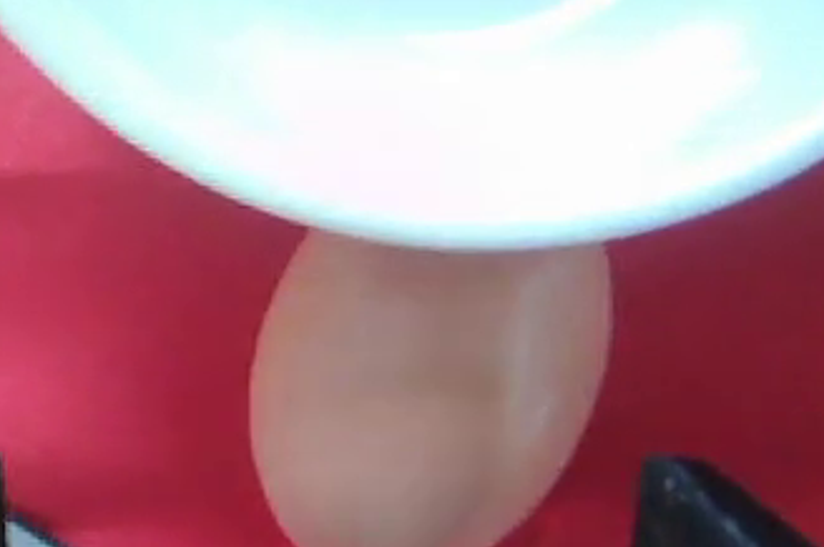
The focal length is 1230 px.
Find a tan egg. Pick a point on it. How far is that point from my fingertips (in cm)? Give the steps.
Where the fingertips would meet: pixel (332, 544), depth ≈ 12.0 cm
Tan egg: pixel (428, 382), depth ≈ 14.4 cm
Forward = object depth - fingertip depth = 14.4 - 12.0 = 2.4 cm
Right of the fingertips ≈ 1.2 cm
Down from the fingertips ≈ -1.2 cm
Total distance = √(forward² + right² + down²) = √(2.4² + 1.2² + (-1.2)²) = 2.9 cm
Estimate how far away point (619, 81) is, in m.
0.149
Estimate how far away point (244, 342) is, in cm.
17.7
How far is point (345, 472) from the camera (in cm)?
14.8
